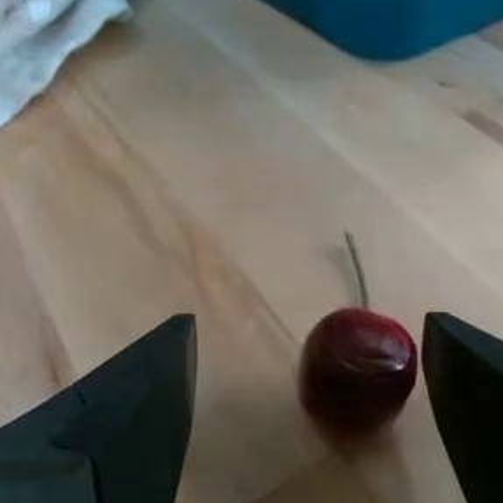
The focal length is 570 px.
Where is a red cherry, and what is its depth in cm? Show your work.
Pixel: (360, 367)
Opposite edges: (316, 325), (416, 364)
Size in pixels = √((416 − 316)² + (364 − 325)²) = 107 px
Physical size ≈ 1.9 cm
Distance from the camera = focal length × physical size ÷ size in pixels = 570 × 1.9 ÷ 107 = 10.1 cm
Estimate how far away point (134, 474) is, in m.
0.07
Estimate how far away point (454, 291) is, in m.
0.13
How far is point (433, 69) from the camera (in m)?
0.20
